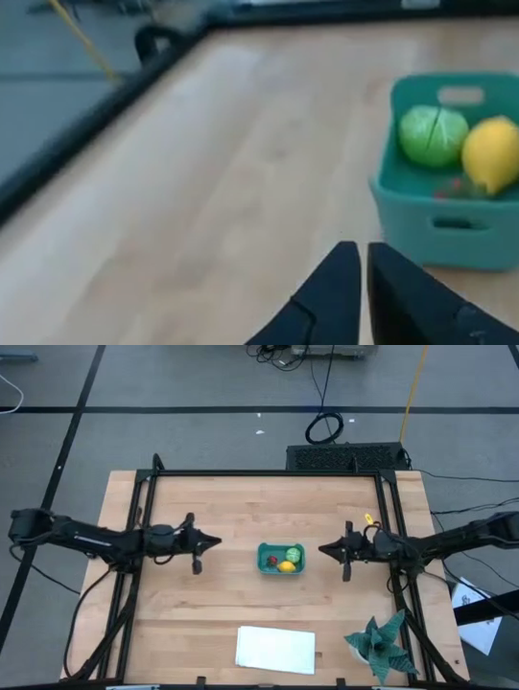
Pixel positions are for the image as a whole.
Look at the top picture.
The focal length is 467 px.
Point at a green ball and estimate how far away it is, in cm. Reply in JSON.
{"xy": [433, 135], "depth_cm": 32.9}
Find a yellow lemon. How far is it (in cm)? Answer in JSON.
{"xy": [495, 152], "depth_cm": 30.2}
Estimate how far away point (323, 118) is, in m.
0.44
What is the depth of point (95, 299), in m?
0.29
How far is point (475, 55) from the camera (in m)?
0.52
